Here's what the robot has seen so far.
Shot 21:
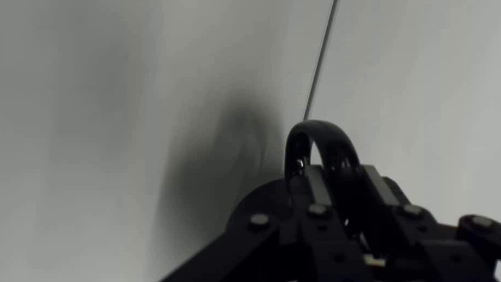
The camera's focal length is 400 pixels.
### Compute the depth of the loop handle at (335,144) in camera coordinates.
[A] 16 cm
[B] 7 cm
A

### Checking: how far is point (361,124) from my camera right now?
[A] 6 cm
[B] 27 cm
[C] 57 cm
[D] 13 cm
B

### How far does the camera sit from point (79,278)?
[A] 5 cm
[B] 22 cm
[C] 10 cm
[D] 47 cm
B

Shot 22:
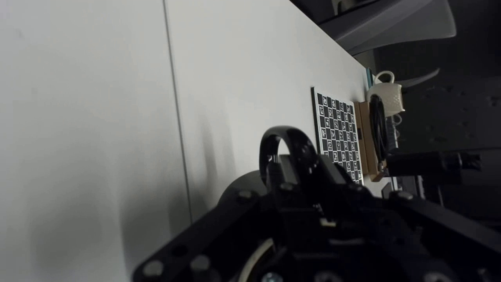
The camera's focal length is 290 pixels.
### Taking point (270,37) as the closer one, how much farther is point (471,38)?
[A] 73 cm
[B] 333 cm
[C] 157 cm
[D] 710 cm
B

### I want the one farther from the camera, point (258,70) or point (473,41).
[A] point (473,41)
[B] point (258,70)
A

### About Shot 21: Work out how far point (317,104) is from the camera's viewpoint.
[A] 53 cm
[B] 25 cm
B

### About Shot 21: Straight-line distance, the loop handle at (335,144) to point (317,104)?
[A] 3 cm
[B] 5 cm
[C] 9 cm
C

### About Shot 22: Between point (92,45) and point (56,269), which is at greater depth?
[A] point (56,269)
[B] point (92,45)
B

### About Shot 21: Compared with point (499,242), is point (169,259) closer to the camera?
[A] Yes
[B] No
B

